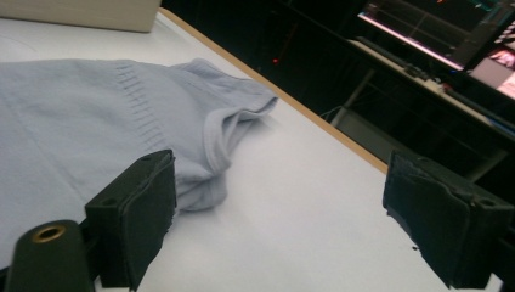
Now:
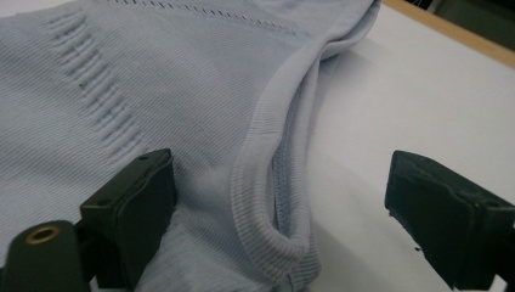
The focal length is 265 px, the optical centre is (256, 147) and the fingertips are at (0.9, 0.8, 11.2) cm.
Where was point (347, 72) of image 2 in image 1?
[257, 131]
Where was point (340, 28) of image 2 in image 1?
[253, 105]
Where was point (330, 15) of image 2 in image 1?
[249, 101]
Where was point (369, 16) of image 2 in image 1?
[270, 105]
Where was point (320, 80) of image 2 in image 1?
[238, 127]
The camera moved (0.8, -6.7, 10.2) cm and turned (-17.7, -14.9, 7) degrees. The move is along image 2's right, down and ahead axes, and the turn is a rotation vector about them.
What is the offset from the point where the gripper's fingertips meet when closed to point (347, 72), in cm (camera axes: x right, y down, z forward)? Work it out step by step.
In image 1: (257, 131)
Lens distortion: small
With the camera's turn undone = (257, 131) rotated by (17.7, 14.9, -7) degrees = (323, 37)
Shift in y = 37 - 72 = -35 px
Pixels from centre = 37 - 147 = -110 px
Depth = (focal length · move down - pixels from centre · move ahead) / shift = (265 · (-6.7) - (-110) · 10.2) / (-35) = (-1775.5 - (-1122)) / (-35) = -653.5 / (-35) = 18.7 cm
Right of the camera = (x - centre x) · depth / focal length = (347 - 256) · 18.7 / 265 = 6.4 cm
Down from the camera = (y - centre y) · depth / focal length = (72 - 147) · 18.7 / 265 = -5.3 cm
Offset = (right, down, depth) - fingertips = (6.4, -5.3, 18.7) - (0.9, 0.8, 11.2) = (5.5, -6.1, 7.5) cm
Would closing now pinch that exact spot? no
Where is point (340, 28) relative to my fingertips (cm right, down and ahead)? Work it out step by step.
In image 1: (253, 105)
Lens distortion: small
With the camera's turn undone = (253, 105) rotated by (17.7, 14.9, -7) degrees = (316, 7)
Shift in x = 316 - 340 = -24 px
Pixels from centre = 316 - 256 = 60 px
Depth = (focal length · move right - pixels from centre · move ahead) / shift = (265 · 0.8 - 60 · 10.2) / (-24) = (212 - 612) / (-24) = -400 / (-24) = 16.7 cm
Right of the camera = (x - centre x) · depth / focal length = (340 - 256) · 16.7 / 265 = 5.3 cm
Down from the camera = (y - centre y) · depth / focal length = (28 - 147) · 16.7 / 265 = -7.5 cm
Offset = (right, down, depth) - fingertips = (5.3, -7.5, 16.7) - (0.9, 0.8, 11.2) = (4.4, -8.3, 5.5) cm
Would closing now pinch that exact spot? no
